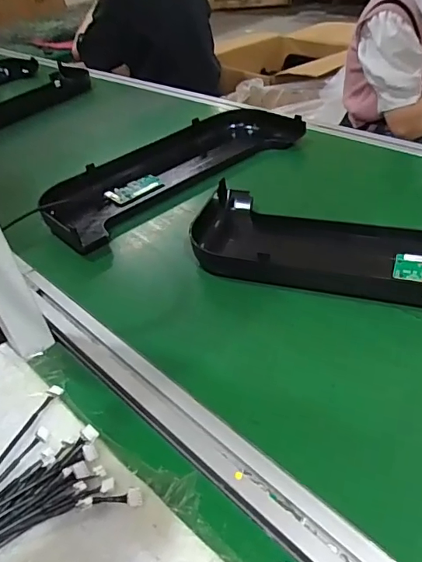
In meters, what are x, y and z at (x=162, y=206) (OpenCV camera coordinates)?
(-0.082, -0.126, 0.819)

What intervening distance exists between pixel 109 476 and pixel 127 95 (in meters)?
1.265

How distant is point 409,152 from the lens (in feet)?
2.912

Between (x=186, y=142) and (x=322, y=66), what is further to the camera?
(x=322, y=66)

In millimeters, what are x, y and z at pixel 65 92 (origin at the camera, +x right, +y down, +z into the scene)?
(-403, -523, 1341)

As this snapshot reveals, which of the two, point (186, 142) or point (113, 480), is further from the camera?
point (186, 142)

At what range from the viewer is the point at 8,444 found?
1.530 feet

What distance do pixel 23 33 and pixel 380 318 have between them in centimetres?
214.9

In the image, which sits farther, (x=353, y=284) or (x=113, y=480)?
(x=353, y=284)

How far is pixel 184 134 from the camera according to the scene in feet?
3.140

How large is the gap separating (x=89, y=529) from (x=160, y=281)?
0.339 meters

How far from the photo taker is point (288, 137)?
91.0 cm

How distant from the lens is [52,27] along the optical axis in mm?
2106

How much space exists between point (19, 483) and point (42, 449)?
3.5 centimetres

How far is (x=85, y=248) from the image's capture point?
0.714m

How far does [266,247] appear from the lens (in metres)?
0.671

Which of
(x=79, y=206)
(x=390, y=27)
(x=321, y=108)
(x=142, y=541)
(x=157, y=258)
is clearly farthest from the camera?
(x=321, y=108)

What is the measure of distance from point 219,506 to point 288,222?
0.439 metres

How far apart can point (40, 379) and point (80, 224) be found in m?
0.333

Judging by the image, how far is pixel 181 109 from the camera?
155.9 cm

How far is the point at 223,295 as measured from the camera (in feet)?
2.046

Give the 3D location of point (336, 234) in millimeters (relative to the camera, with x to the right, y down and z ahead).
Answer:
(177, -66, 676)

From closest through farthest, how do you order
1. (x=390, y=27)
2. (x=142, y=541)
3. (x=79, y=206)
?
(x=142, y=541) < (x=79, y=206) < (x=390, y=27)
